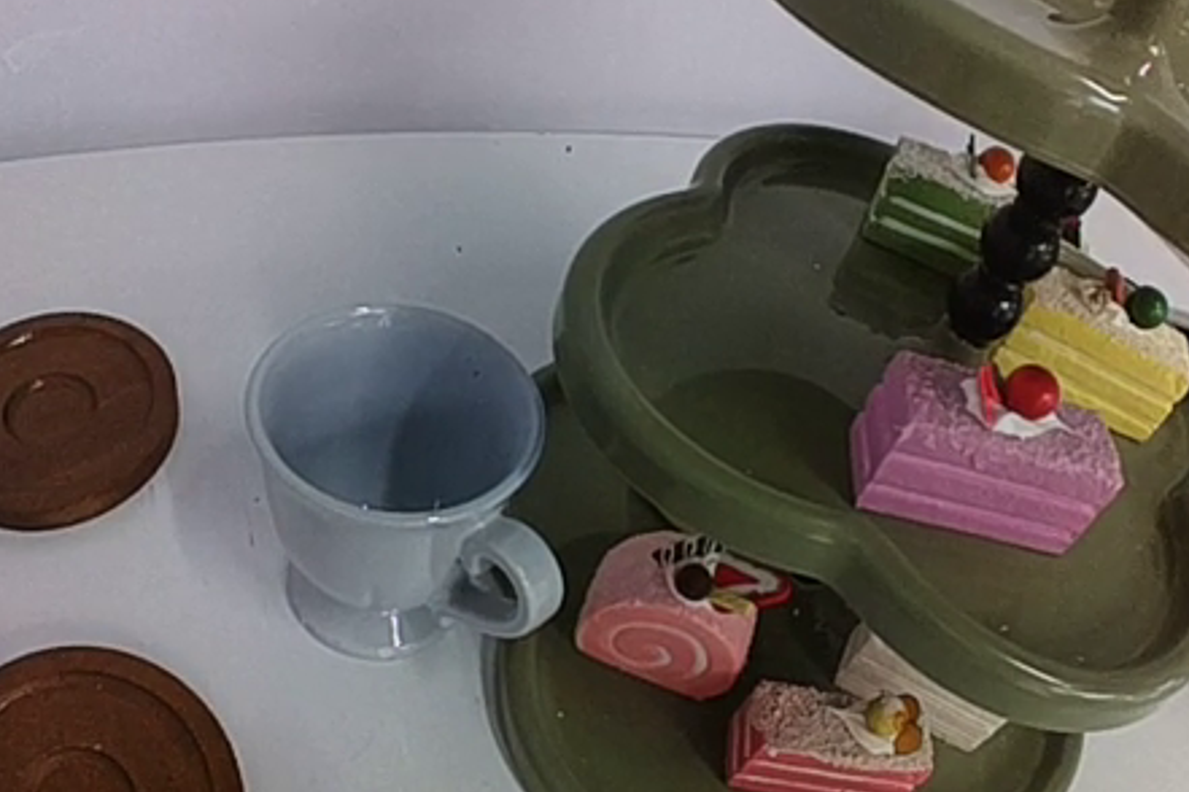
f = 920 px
Question: To keep a tool well away from the pale blue cup at (394,418), on which side of the yellow cake at (1125,373) should it wait, right or left in the image?
Answer: Right

Question: To guide a person at the camera from the pale blue cup at (394,418) to the yellow cake at (1125,373), do I say go right or left?
Answer: Right

